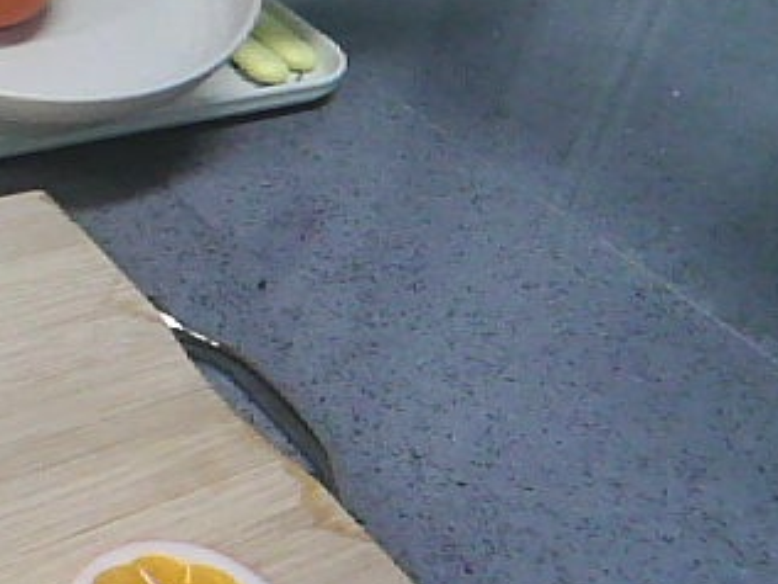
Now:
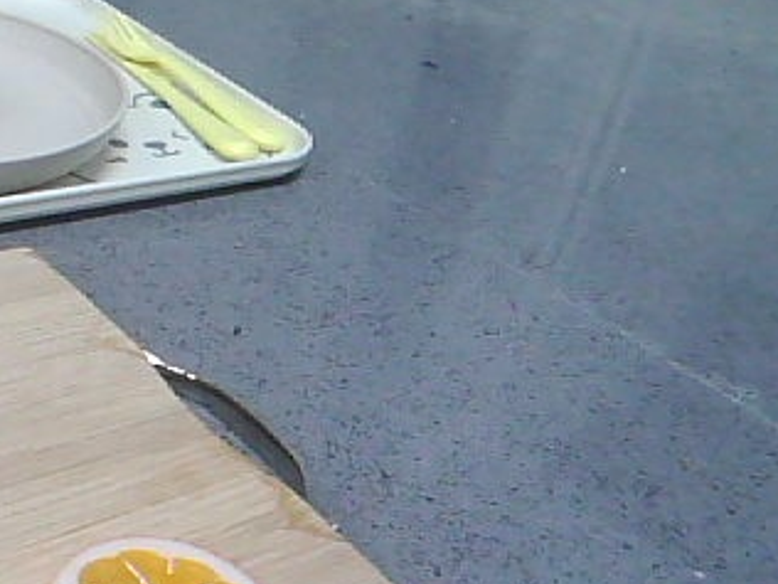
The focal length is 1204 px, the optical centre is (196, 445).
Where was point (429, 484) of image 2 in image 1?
[461, 466]
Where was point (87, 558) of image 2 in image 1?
[101, 565]
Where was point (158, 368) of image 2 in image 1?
[177, 333]
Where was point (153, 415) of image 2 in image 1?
[173, 392]
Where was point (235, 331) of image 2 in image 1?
[259, 285]
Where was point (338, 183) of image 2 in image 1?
[372, 108]
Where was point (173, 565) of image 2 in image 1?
[191, 573]
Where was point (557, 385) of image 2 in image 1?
[599, 350]
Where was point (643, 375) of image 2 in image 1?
[690, 338]
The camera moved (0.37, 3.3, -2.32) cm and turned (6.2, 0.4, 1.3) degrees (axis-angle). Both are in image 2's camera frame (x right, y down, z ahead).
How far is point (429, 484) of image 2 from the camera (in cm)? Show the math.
In image 1: (461, 466)
Lens distortion: small
Corrected for the turn = (461, 466) rotated by (-6.2, -0.4, -1.3) degrees = (456, 591)
Disparity in y = 591 − 484 = 107 px
Pixels from centre = 591 − 445 = 146 px
Depth = (focal length × move down − pixels from centre × move ahead) / disparity = (1204 × 3.3 − 146 × (-2.32)) / 107 = (3973.2 − (-338.72)) / 107 = 4311.92 / 107 = 40.3 cm
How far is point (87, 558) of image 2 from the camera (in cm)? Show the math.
In image 1: (101, 565)
Lens distortion: small
Corrected for the turn = (101, 565) rotated by (-6.2, -0.4, -1.3) degrees = (95, 701)
Disparity in y = 701 − 558 = 143 px
Pixels from centre = 701 − 445 = 256 px
Depth = (focal length × move down − pixels from centre × move ahead) / disparity = (1204 × 3.3 − 256 × (-2.32)) / 143 = (3973.2 − (-593.92)) / 143 = 4567.12 / 143 = 31.9 cm
